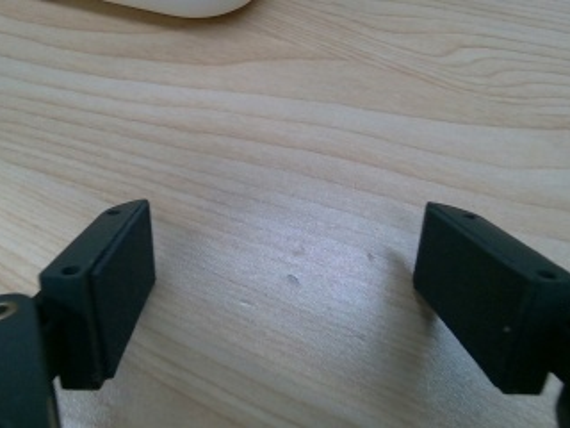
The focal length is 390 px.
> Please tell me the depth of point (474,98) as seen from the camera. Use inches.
Somewhere near 5.5 in.
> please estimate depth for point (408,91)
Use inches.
Approximately 5.5 in.
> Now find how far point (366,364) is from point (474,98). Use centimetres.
It comes to 10.0 cm.
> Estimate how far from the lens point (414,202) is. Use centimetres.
Looks like 11.9 cm.
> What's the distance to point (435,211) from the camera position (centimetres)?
Depth: 8.7 cm.
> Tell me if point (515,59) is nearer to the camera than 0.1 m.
Nope
